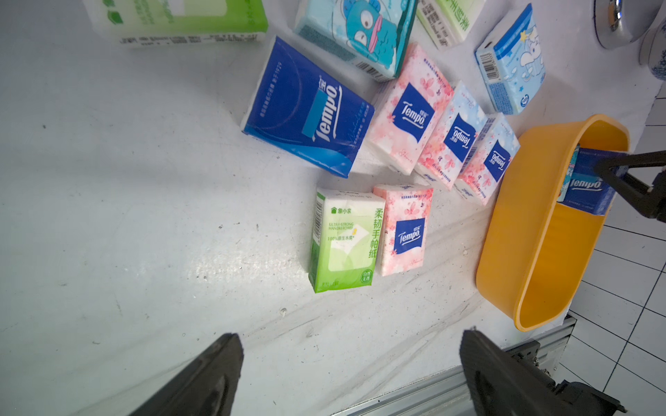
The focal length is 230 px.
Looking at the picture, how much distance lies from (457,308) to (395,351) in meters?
0.108

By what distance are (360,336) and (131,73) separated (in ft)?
0.901

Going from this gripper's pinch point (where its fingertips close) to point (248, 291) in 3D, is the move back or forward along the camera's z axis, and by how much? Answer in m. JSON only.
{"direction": "forward", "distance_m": 0.090}

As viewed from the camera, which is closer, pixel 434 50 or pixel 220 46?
pixel 220 46

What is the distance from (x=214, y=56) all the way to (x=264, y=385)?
250mm

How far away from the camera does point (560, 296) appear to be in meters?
0.317

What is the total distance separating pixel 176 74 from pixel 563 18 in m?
0.396

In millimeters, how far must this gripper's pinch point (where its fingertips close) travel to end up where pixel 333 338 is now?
164

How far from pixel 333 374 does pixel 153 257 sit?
20.8cm

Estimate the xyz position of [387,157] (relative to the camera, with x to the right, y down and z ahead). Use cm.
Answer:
(3.6, -3.6, 17.9)

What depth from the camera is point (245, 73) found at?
0.478ft

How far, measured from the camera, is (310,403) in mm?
250

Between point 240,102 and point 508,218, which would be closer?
point 240,102

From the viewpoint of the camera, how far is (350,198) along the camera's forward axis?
0.173 metres

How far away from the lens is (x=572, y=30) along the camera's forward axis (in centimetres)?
27.9

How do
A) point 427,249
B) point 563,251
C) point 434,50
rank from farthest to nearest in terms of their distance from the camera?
point 563,251 → point 427,249 → point 434,50

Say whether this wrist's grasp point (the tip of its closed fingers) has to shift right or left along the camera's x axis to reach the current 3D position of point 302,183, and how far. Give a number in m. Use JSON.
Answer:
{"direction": "left", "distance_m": 0.029}

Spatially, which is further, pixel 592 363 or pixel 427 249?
pixel 592 363

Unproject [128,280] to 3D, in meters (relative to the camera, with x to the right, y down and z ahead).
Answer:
(-0.134, 0.043, 0.147)

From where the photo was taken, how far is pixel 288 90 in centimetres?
13.3

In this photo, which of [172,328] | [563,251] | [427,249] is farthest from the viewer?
[563,251]

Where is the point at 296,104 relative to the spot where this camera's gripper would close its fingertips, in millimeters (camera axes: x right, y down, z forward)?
(-26, -107, 41)

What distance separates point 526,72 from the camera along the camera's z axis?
212 millimetres

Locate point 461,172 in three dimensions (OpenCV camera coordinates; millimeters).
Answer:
(113, -31, 220)

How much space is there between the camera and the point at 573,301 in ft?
1.907

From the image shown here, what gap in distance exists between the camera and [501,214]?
0.282 meters

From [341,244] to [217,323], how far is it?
11.3 cm
